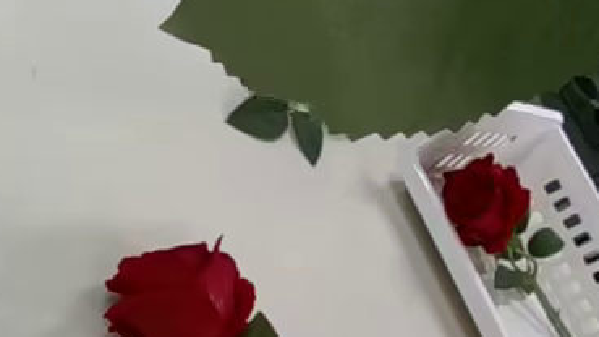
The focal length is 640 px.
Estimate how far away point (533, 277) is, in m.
0.719
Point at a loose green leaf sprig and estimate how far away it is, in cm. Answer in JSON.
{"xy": [288, 122], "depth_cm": 58.5}
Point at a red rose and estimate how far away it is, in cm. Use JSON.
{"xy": [484, 203], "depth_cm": 61.0}
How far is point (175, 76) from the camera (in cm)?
50.7
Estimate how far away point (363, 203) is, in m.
0.610
